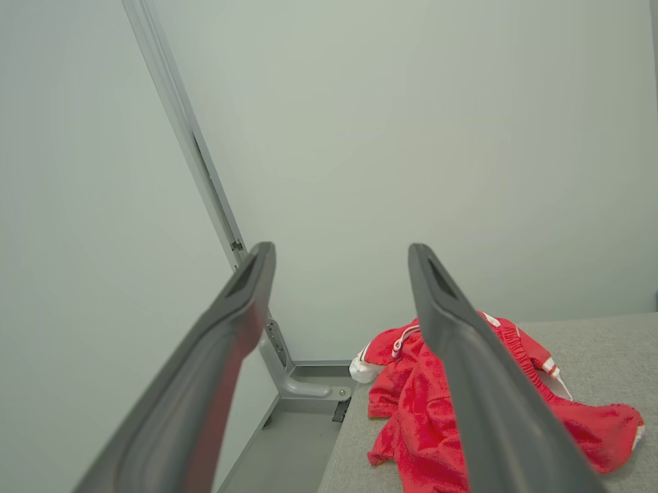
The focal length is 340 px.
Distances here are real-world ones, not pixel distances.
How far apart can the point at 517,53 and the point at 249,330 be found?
0.733 meters

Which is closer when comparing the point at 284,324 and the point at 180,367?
the point at 180,367

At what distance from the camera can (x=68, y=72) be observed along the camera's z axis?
1.881ft

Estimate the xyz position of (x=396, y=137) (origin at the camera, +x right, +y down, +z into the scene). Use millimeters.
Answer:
(147, -237, 720)

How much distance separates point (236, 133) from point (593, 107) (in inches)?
30.05

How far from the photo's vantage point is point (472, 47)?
2.013 feet

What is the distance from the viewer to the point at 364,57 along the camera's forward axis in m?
0.681

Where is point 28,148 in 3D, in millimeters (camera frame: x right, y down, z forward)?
(-471, -154, 509)

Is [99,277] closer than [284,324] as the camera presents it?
Yes

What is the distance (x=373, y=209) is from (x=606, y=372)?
53.1 centimetres

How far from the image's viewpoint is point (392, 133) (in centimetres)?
72.0

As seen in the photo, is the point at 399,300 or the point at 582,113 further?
the point at 399,300

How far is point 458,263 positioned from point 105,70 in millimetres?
848

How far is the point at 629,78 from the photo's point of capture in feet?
1.806

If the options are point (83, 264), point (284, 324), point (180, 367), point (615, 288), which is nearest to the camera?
point (180, 367)

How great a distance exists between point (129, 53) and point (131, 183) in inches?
11.54

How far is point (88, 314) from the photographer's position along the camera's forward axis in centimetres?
56.6

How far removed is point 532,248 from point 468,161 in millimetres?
235

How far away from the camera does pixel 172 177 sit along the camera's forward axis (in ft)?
2.501

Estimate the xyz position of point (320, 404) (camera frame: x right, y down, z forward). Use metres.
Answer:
(-0.022, 0.415, 0.895)

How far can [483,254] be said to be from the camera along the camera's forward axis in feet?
2.463

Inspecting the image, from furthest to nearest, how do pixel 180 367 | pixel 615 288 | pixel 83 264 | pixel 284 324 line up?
pixel 284 324 > pixel 615 288 > pixel 83 264 > pixel 180 367

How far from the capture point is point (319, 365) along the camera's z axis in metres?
1.046
